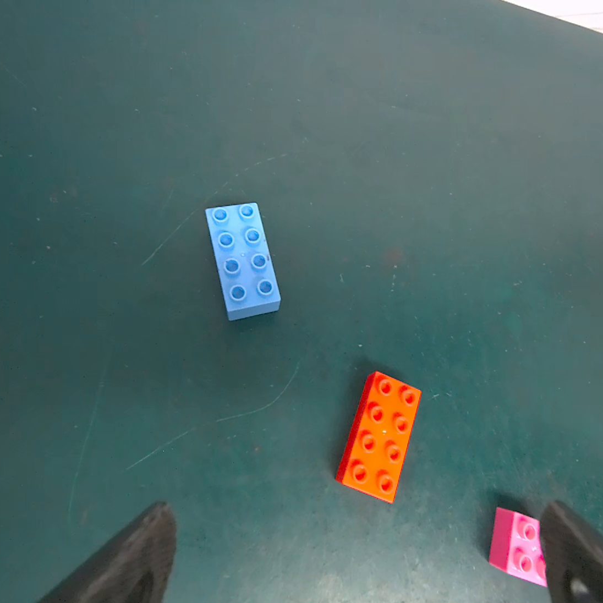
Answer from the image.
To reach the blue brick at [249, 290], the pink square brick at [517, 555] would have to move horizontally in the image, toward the left.
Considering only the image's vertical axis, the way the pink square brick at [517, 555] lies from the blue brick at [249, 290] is down.
